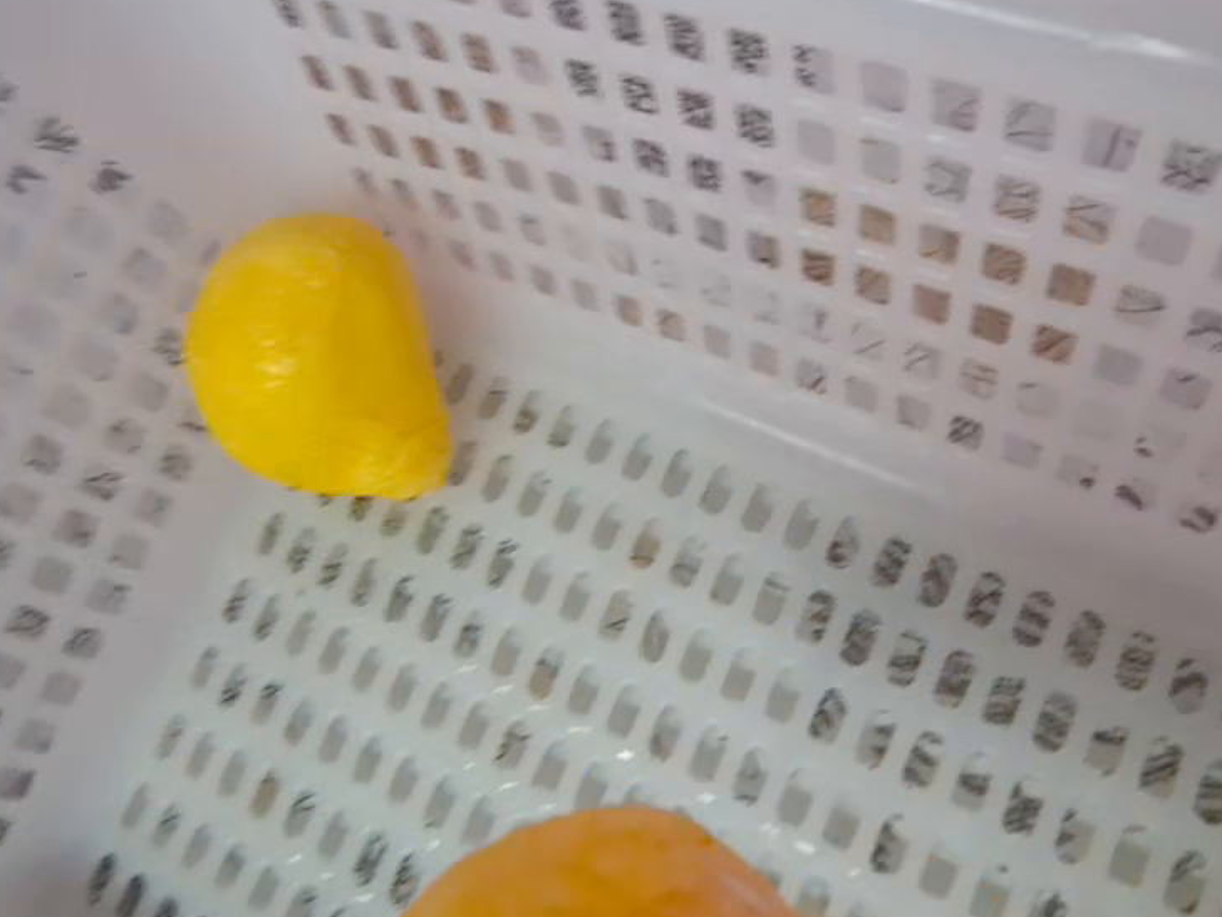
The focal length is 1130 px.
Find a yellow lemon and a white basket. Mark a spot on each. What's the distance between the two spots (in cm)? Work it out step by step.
Yellow lemon: pixel (309, 321), depth ≈ 21.7 cm
White basket: pixel (1192, 424), depth ≈ 18.4 cm
Gap in the image plane ≈ 15.5 cm
Depth gap = 21.7 - 18.4 = 3.3 cm
Total distance = √(gap in the image plane² + depth gap²) = √(15.5² + 3.3²) = 15.8 cm
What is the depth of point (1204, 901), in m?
0.197
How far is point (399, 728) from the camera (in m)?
0.243
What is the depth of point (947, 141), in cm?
16.3
